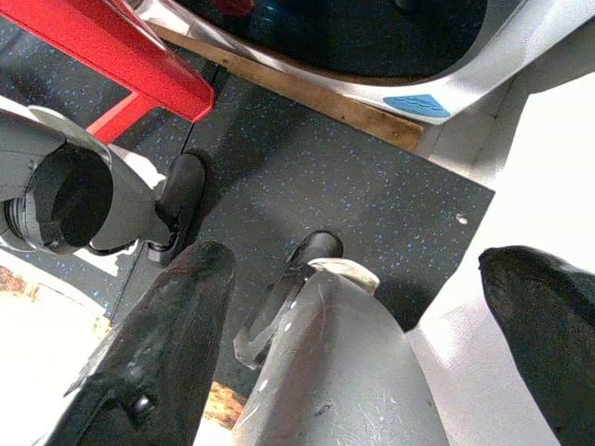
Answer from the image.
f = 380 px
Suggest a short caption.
A downward view of robot legs standing on a dark speckled floor.
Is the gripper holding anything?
Nothing that can be seen.
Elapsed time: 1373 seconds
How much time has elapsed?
The elapsed time is 1373 seconds.
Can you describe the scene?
The view looks down at a dark speckled floor, with silver and grey robot legs ending in black feet. A red object is at the upper left, and a rounded silver frame around a dark opening is at the top. Black finger-like parts reach in from the bottom and right edges.
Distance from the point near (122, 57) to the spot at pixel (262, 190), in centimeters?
about 27.4 centimetres
